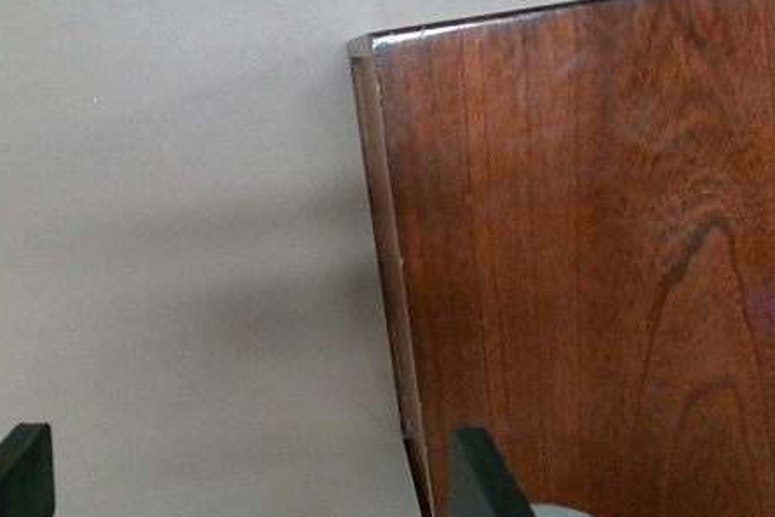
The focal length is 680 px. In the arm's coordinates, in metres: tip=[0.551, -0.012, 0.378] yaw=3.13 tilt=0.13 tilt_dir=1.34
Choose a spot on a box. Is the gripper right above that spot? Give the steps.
Box: pixel (620, 286)
Going straight down, the gripper lands at: (294, 164)
Offset right in the picture ~ 0.170 m
Offset up in the picture ~ -0.029 m
Picture right, in the arm's axes = (cos(yaw), sin(yaw)) = (cos(3.13), sin(3.13)) = (-1.000, 0.012)
Picture up, in the arm's axes = (-sin(yaw), cos(yaw)) = (-0.012, -1.000)
Move = offset right * picture right + offset up * picture up = 0.170 * (-1.000, 0.012) + (-0.029) * (-0.012, -1.000) = (-0.170, 0.031) m
New position = tip + move = (0.551, -0.012) + (-0.170, 0.031) = (0.381, 0.019) m
Distance to move = sqrt((-0.170)**2 + 0.031**2) = 0.173 m
Lined up (within 0.02 m)? 0.173 >= 0.02, so no
